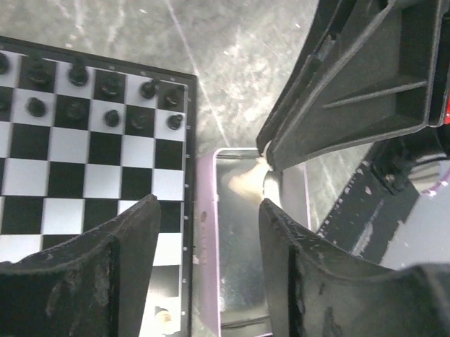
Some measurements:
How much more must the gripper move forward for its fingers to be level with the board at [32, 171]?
Roughly 8.5 cm.
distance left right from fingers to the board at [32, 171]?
16.0 cm to the left, approximately.
